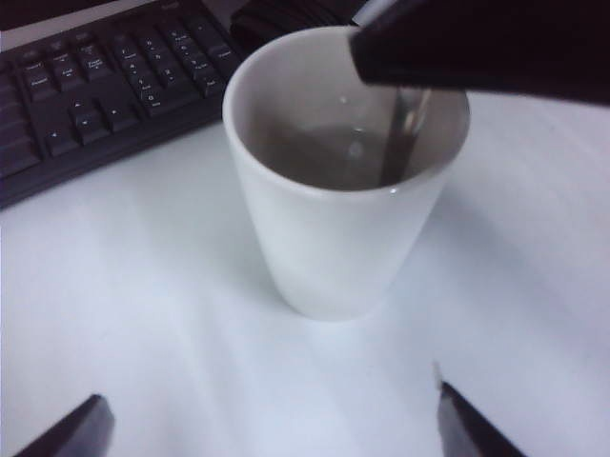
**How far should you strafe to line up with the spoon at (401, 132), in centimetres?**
Roughly 4.4 cm to the right.

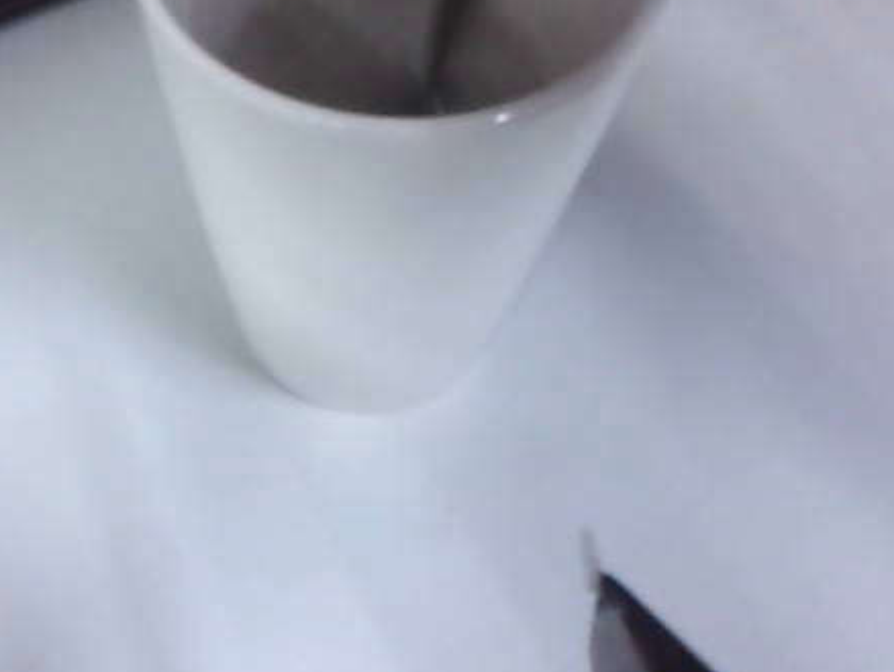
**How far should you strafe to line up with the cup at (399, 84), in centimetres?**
Roughly 2.4 cm to the right.

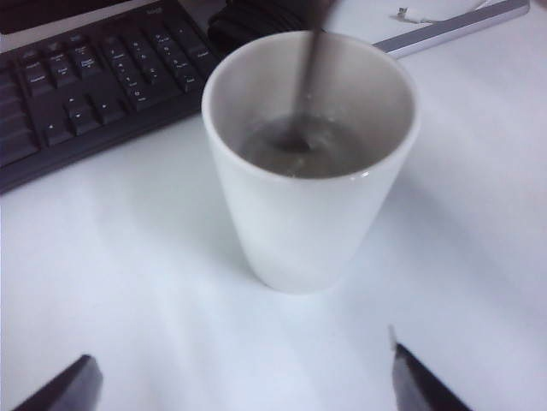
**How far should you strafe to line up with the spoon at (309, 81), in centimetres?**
Roughly 2.1 cm to the right.

